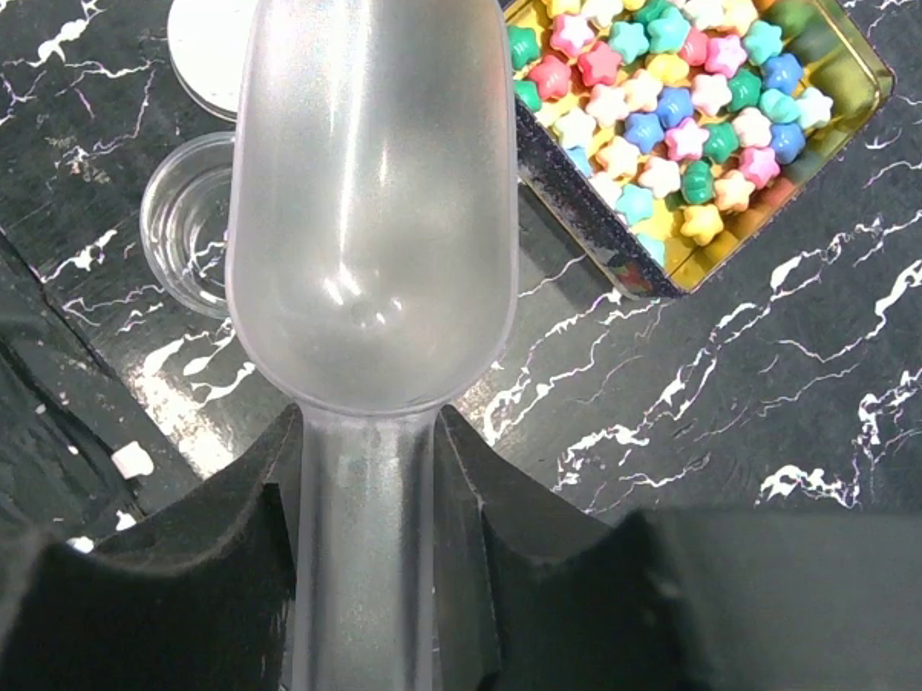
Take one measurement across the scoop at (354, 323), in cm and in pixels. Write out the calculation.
Actual size: about 5.2 cm
Edge pixels: (233, 323), (509, 323)
Size in pixels = 509 - 233 = 276 px
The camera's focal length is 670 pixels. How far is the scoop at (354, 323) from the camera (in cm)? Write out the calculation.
Distance = focal length * actual size / size in pixels = 670 * 5.2 / 276 = 12.6 cm
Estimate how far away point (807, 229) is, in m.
0.40
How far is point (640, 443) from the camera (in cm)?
38.3
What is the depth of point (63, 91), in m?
0.34
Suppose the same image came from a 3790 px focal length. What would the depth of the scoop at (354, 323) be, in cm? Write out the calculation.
Distance = focal length * actual size / size in pixels = 3790 * 5.2 / 276 = 71.4 cm
